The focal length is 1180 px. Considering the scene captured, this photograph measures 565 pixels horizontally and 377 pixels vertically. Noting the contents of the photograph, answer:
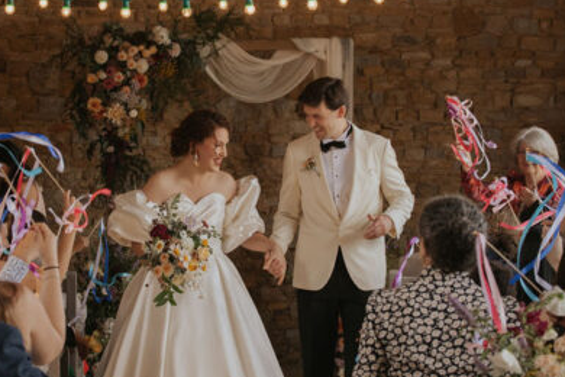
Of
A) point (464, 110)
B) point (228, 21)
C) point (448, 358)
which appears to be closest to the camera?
point (448, 358)

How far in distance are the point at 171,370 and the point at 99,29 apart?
15.7 ft

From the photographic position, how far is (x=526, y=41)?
372 inches

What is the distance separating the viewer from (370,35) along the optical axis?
9.46 meters

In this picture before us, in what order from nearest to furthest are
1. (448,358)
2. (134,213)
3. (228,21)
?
(448,358), (134,213), (228,21)

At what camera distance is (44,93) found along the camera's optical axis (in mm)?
9396

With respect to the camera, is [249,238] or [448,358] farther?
[249,238]

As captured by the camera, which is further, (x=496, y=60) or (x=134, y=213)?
(x=496, y=60)

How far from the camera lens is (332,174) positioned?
18.5 ft

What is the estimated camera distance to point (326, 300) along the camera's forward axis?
5.45m

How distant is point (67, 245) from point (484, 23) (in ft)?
19.8

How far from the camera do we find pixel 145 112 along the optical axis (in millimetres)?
8670

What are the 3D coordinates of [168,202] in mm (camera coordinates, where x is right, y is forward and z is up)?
(-520, 5378, -63)

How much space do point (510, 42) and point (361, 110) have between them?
1.30 metres

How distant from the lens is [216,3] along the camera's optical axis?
9433 millimetres

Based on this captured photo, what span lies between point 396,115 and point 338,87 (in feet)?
12.9

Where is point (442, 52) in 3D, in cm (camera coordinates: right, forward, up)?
(127, 945, 108)

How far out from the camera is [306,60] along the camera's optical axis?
29.8 feet

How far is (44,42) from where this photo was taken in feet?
30.9

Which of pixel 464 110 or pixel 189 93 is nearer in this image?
pixel 464 110

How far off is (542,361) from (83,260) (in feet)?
22.5

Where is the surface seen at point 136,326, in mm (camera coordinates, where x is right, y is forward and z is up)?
(-651, 5266, -619)

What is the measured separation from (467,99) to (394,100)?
566 millimetres
